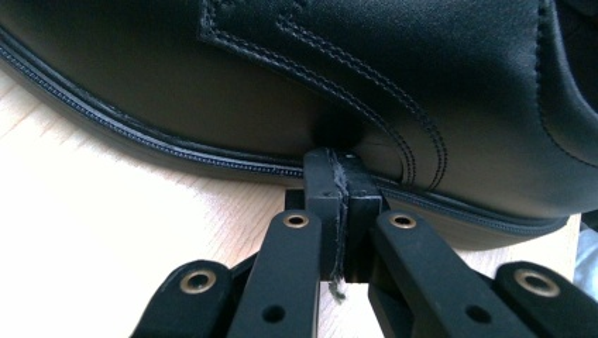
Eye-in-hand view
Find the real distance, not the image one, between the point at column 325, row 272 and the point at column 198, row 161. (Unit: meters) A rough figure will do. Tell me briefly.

About 0.06 meters.

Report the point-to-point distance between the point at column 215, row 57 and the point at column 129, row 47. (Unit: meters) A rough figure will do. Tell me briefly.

Just about 0.03 meters.

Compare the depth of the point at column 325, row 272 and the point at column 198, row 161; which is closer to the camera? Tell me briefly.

The point at column 325, row 272, it seems.

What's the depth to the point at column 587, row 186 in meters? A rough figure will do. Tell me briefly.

Approximately 0.10 meters.

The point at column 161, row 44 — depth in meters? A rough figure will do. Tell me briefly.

0.09 meters or so.

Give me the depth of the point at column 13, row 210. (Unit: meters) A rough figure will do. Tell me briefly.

Roughly 0.10 meters from the viewpoint.

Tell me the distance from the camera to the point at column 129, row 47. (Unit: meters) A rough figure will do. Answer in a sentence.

The point at column 129, row 47 sits about 0.09 meters away.

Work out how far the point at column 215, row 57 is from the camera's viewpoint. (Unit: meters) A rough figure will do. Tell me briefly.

Close to 0.09 meters.

